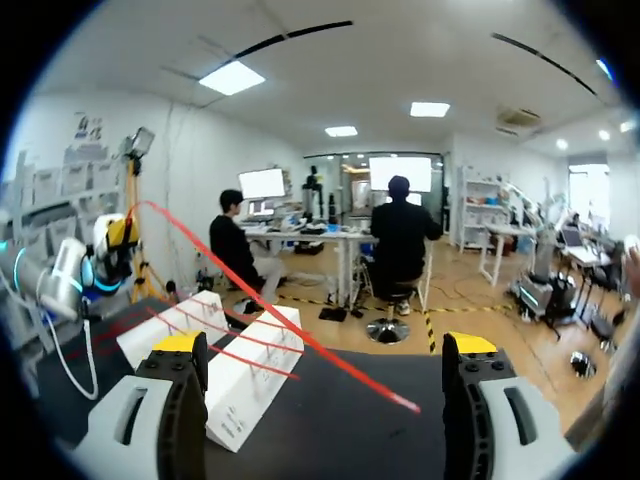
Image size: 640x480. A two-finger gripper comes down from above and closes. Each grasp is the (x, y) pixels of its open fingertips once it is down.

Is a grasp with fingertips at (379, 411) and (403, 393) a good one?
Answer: Yes

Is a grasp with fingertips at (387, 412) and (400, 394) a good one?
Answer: Yes

